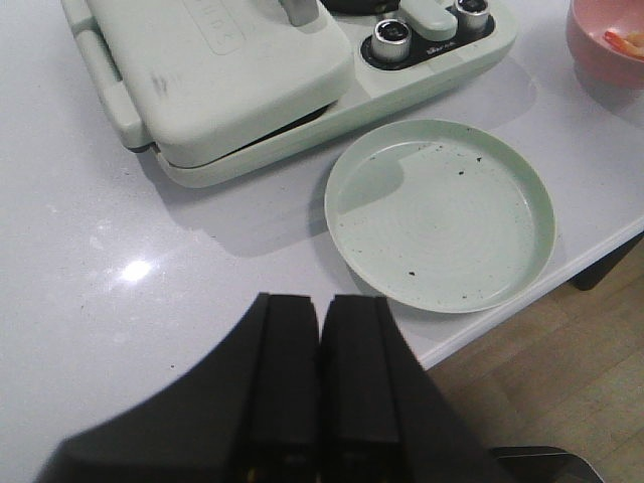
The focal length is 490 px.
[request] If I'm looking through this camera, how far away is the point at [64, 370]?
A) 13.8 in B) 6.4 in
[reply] A) 13.8 in
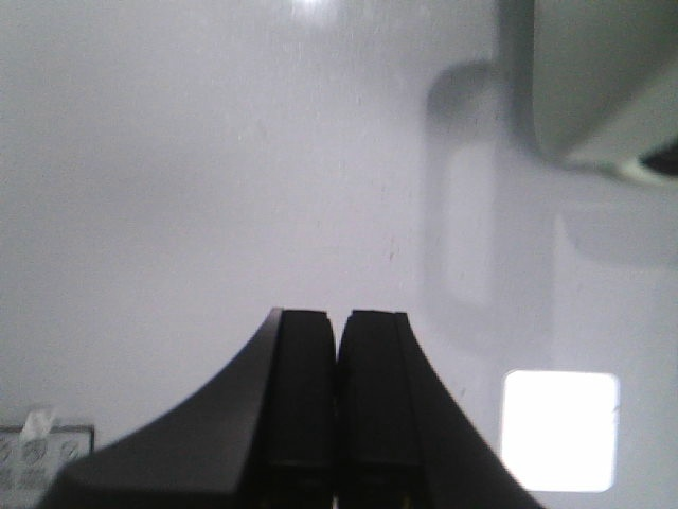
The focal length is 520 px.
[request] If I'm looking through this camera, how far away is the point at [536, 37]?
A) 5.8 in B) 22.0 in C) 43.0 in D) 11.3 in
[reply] D) 11.3 in
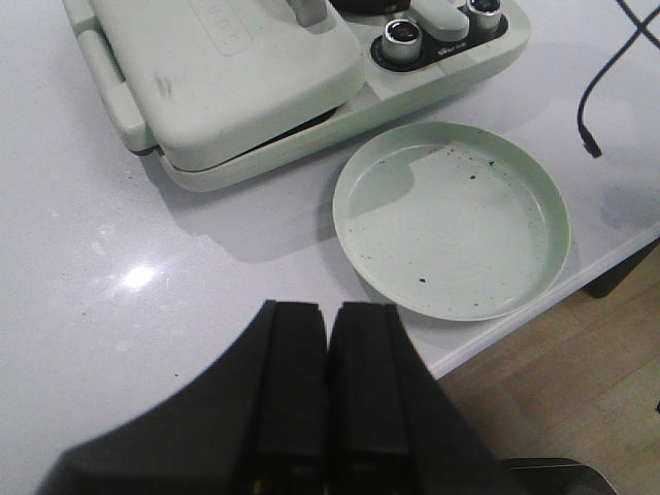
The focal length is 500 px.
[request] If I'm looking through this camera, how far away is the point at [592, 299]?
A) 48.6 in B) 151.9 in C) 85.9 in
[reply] A) 48.6 in
